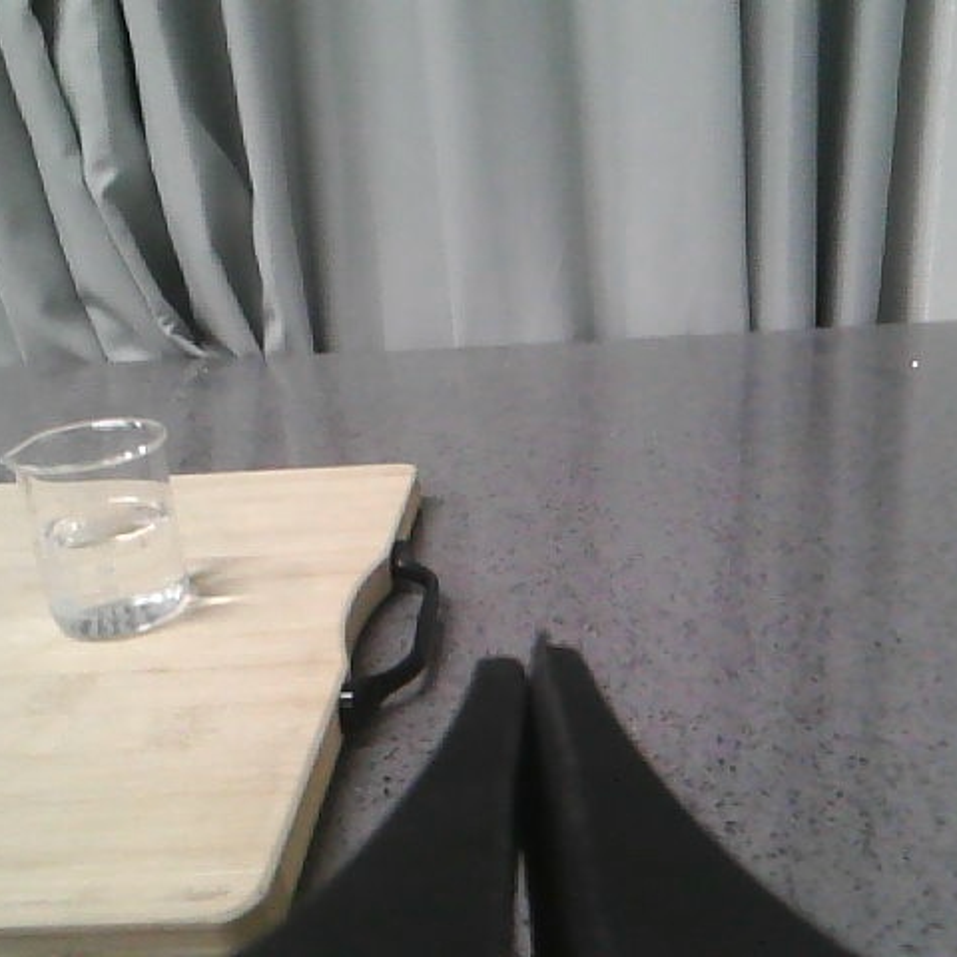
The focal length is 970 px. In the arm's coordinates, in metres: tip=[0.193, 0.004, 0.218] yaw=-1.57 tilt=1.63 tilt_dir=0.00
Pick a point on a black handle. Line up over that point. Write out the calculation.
Black handle: pixel (427, 627)
Spot straight below the gripper: below the picture
Gap right in the picture ~ -0.046 m
Gap up in the picture ~ 0.198 m
Picture right, in the arm's axes = (cos(yaw), sin(yaw)) = (cos(-1.57), sin(-1.57)) = (0.001, -1.000)
Picture up, in the arm's axes = (-sin(yaw), cos(yaw)) = (1.000, 0.001)
Move = gap right * picture right + gap up * picture up = -0.046 * (0.001, -1.000) + 0.198 * (1.000, 0.001) = (0.198, 0.046) m
Goal = tip + move = (0.193, 0.004) + (0.198, 0.046) = (0.391, 0.050) m
Distance to move = sqrt(0.198**2 + 0.046**2) = 0.203 m
Lined up before the move (within 0.02 m)? 0.203 >= 0.02, so no
